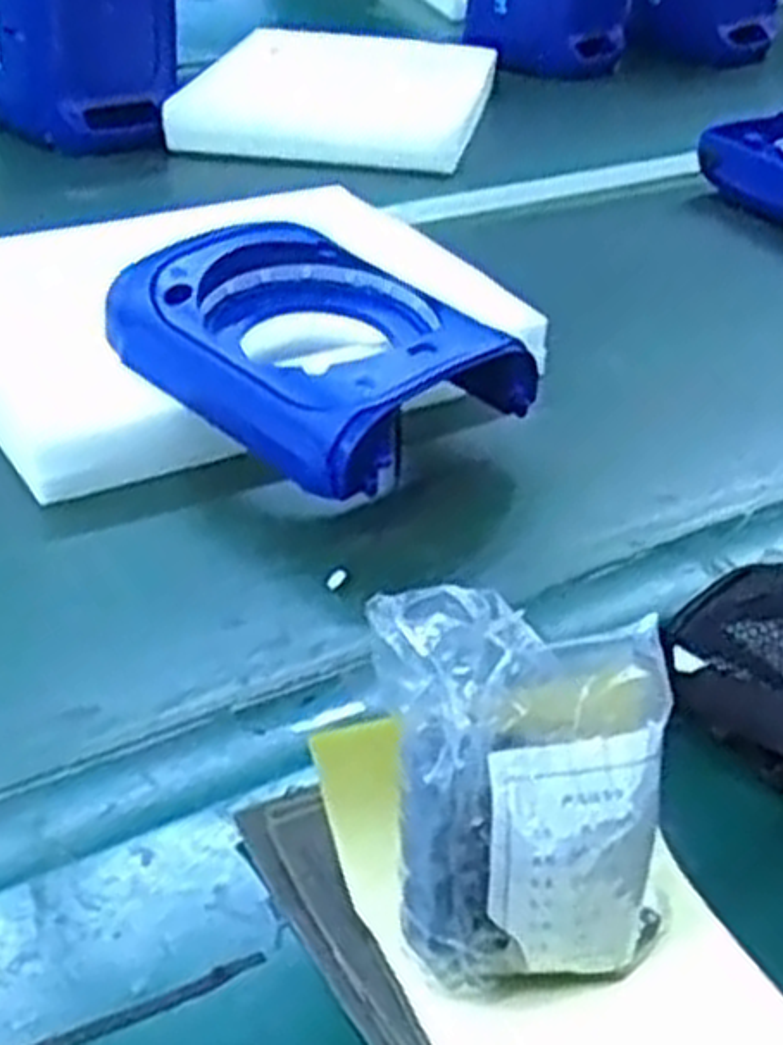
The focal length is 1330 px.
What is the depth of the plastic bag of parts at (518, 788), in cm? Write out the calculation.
Opposite edges: (474, 587), (474, 988)
Physical size ≈ 13.8 cm
Apparent size = 988 - 587 = 401 px
Depth = focal length * physical size / apparent size = 1330 * 13.8 / 401 = 45.8 cm
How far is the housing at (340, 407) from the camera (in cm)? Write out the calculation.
Opposite edges: (191, 237), (524, 416)
Physical size ≈ 23.2 cm
Apparent size = sqrt((524 - 191)^2 + (416 - 237)^2) = 378 px
Depth = focal length * physical size / apparent size = 1330 * 23.2 / 378 = 81.6 cm
